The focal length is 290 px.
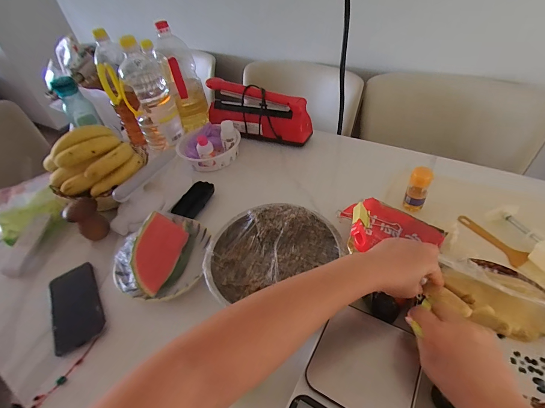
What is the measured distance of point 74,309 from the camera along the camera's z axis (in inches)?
19.67

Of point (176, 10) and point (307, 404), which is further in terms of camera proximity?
point (176, 10)

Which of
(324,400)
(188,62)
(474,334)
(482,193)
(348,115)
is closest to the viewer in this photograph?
(474,334)

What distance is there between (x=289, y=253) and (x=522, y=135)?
0.675 m

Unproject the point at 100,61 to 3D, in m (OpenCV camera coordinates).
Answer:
(-0.381, -0.316, 0.647)

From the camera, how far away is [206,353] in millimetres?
254

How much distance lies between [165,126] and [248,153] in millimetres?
215

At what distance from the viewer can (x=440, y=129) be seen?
826mm

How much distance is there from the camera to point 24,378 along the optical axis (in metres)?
0.444

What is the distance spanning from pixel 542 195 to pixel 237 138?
0.626 m

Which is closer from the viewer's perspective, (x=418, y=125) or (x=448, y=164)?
(x=448, y=164)

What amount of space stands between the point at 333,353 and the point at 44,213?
2.159ft

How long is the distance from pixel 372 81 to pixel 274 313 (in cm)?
73.7

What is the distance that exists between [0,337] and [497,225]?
880mm

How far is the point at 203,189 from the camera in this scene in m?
0.646

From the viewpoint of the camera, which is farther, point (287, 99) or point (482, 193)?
point (287, 99)

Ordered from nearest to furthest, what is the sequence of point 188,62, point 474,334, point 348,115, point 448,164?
point 474,334, point 448,164, point 188,62, point 348,115

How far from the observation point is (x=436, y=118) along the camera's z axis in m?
0.819

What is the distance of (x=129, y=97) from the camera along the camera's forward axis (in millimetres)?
686

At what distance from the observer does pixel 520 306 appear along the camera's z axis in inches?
15.26

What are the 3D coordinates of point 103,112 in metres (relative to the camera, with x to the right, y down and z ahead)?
(-0.583, -0.314, 1.006)

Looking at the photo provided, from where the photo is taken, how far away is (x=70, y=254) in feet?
2.065

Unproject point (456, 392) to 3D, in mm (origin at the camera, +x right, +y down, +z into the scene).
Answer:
(175, 180, 279)
